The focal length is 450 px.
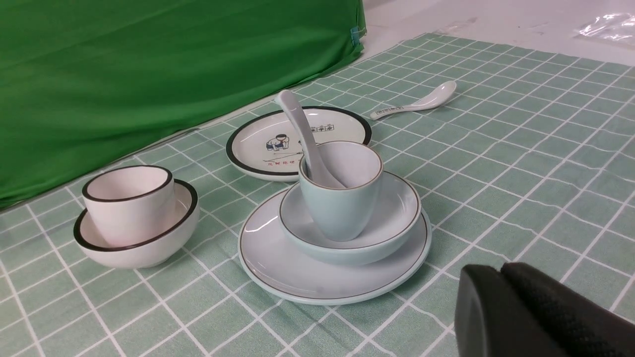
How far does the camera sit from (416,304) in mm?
363

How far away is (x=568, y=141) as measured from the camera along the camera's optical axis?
1.801ft

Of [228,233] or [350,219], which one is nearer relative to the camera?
[350,219]

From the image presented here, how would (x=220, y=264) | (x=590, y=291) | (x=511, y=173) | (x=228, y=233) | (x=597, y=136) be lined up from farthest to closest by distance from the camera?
(x=597, y=136) → (x=511, y=173) → (x=228, y=233) → (x=220, y=264) → (x=590, y=291)

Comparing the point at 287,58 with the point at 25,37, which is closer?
the point at 25,37

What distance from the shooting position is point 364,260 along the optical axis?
366 millimetres

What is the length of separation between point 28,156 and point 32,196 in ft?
0.165

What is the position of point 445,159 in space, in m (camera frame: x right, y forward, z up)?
(0.153, 0.543, 0.030)

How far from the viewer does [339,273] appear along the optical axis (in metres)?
0.392

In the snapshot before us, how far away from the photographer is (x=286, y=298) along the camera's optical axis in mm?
358

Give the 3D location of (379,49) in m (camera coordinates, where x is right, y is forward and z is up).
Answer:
(0.124, 0.917, 0.275)

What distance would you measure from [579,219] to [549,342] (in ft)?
1.312

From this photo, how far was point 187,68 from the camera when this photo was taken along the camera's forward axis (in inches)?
26.10

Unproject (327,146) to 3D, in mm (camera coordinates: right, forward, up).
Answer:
(8, 415, 35)

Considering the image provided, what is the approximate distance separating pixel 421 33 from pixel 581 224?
668mm

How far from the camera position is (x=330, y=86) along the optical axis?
776mm

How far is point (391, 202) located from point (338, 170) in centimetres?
6.2

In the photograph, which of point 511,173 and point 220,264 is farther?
point 511,173

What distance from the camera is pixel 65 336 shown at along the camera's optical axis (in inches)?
14.66

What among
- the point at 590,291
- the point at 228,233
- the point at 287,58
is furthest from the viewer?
the point at 287,58

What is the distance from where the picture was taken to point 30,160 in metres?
0.557

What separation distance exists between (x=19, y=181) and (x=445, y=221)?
1.669 ft

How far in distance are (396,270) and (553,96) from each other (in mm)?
441
